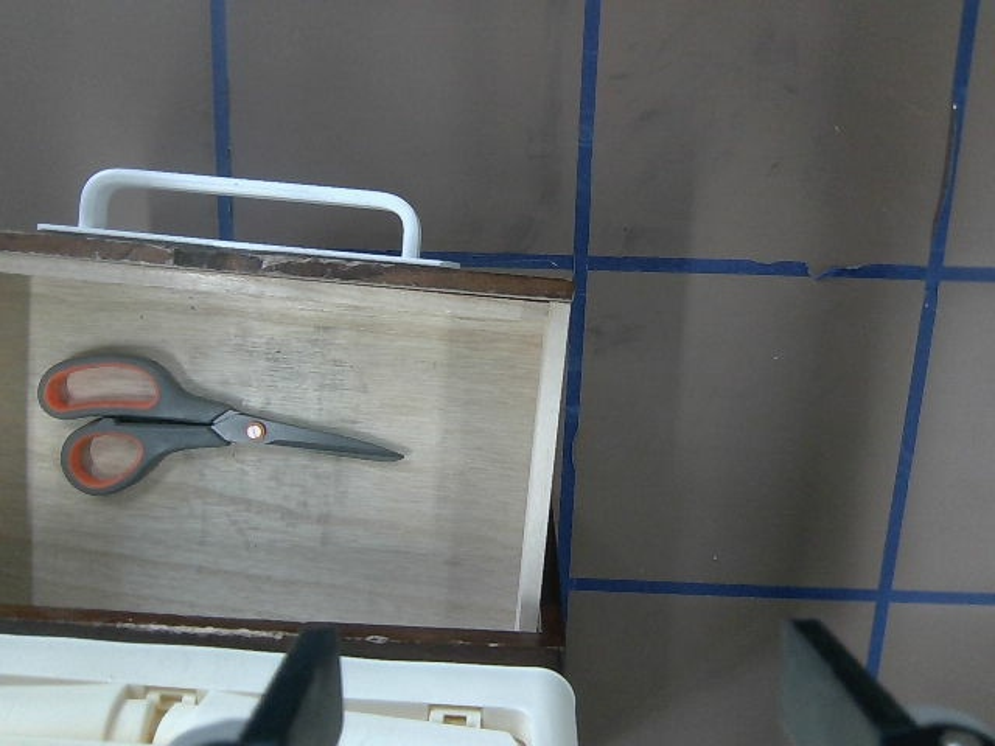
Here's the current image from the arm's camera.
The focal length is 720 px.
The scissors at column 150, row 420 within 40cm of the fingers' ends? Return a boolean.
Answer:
true
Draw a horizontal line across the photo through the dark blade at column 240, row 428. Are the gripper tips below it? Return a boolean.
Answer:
true
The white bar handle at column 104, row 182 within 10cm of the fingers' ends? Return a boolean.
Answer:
false
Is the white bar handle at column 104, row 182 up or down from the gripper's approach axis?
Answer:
up
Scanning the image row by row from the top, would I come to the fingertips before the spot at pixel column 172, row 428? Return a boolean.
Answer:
false
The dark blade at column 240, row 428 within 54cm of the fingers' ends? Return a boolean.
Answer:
true
